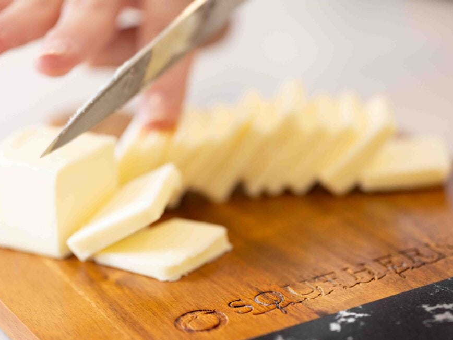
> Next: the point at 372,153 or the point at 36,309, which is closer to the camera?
point at 36,309
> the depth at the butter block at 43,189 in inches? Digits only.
15.3
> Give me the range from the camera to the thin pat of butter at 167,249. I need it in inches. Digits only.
15.6
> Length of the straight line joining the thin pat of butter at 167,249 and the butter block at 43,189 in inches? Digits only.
1.7
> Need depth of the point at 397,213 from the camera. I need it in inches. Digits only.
17.4
